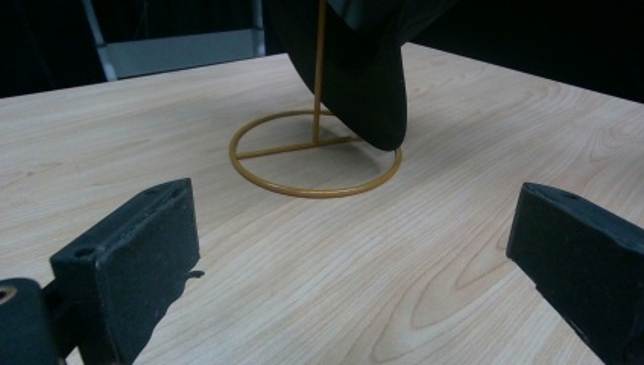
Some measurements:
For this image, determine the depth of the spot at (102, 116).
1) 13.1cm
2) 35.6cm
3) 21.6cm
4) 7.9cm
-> 2
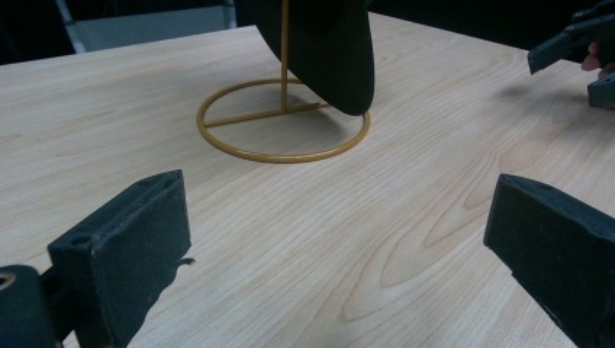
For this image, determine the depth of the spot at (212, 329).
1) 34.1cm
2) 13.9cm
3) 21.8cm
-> 2
